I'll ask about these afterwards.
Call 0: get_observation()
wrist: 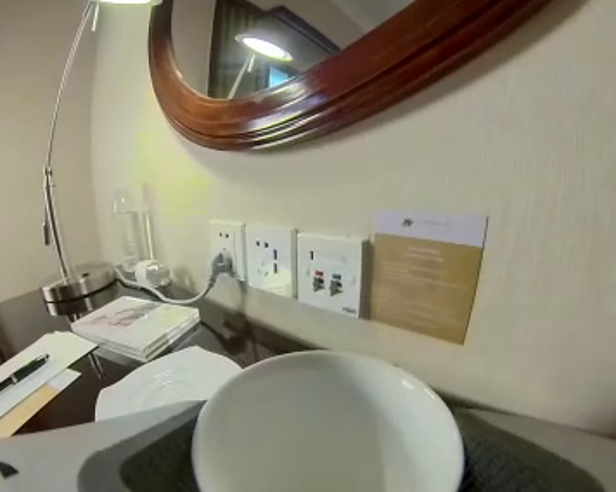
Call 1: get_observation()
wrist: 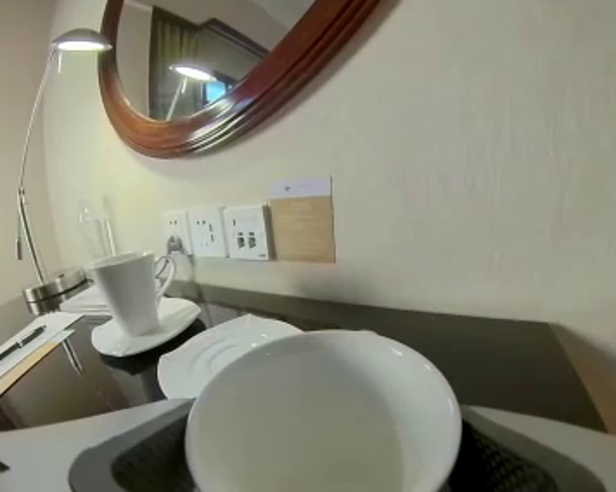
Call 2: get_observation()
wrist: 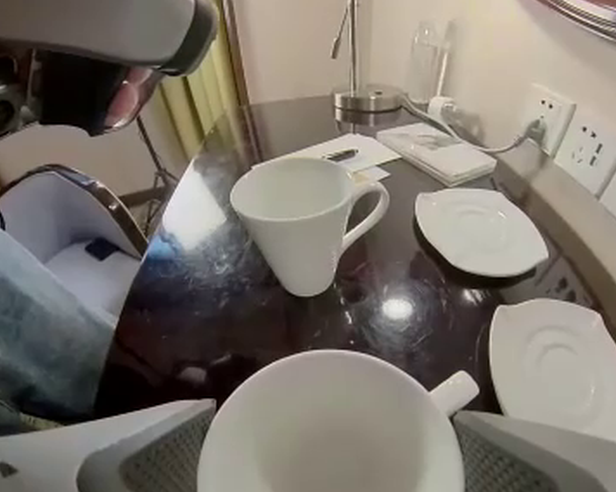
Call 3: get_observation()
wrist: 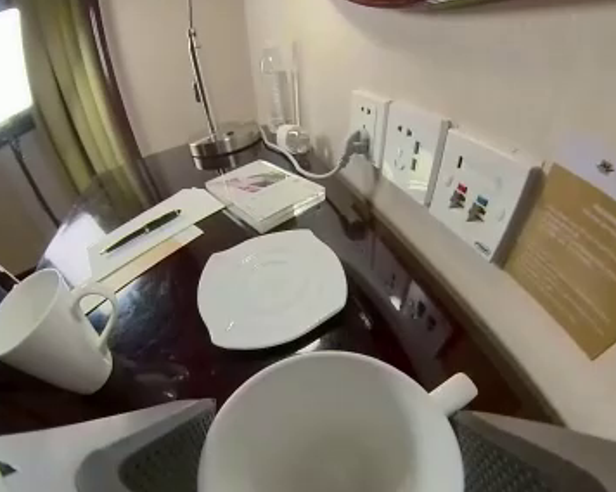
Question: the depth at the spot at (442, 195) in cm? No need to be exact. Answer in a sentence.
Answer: The spot at (442, 195) sits 23 cm from the camera.

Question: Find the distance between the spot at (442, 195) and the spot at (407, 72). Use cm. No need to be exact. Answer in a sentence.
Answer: The distance of the spot at (442, 195) from the spot at (407, 72) is about 13 cm.

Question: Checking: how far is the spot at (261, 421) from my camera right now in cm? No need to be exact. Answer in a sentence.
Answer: The picture puts the spot at (261, 421) at a depth of 8 cm.

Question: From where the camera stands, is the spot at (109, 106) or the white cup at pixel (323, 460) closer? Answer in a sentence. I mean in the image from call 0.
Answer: Out of the spot at (109, 106) and the white cup at pixel (323, 460), closest to the camera is the white cup at pixel (323, 460).

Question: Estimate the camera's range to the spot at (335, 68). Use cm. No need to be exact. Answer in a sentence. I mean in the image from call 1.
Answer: The distance between the lens and the spot at (335, 68) is 31 cm.

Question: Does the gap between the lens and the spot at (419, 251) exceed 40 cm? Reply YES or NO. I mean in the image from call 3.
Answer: NO

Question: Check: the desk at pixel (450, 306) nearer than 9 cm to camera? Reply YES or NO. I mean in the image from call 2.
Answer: NO

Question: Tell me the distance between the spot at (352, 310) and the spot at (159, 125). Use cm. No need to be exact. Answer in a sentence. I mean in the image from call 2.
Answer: The actual distance between the spot at (352, 310) and the spot at (159, 125) is close to 157 cm.

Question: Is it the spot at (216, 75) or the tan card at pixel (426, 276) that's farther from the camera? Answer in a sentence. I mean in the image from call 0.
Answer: Between the spot at (216, 75) and the tan card at pixel (426, 276), the object deeper in the scene is the spot at (216, 75).

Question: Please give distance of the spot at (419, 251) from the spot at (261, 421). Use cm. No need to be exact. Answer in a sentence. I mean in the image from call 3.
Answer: Measured in 3D, the distance from the spot at (419, 251) to the spot at (261, 421) is 26 cm.

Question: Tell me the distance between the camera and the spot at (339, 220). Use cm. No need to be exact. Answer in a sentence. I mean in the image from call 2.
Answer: The range from the camera to the spot at (339, 220) is 17 cm.

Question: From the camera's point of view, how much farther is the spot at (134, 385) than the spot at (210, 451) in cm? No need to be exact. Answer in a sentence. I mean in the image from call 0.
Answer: From the camera, the spot at (134, 385) is more distant than the spot at (210, 451) by 16 cm.

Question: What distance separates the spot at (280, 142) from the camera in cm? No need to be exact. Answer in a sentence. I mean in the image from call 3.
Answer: The depth of the spot at (280, 142) is 53 cm.

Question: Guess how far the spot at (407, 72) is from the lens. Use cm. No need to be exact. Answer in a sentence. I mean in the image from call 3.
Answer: The distance from the camera to the spot at (407, 72) comes out to 24 cm.

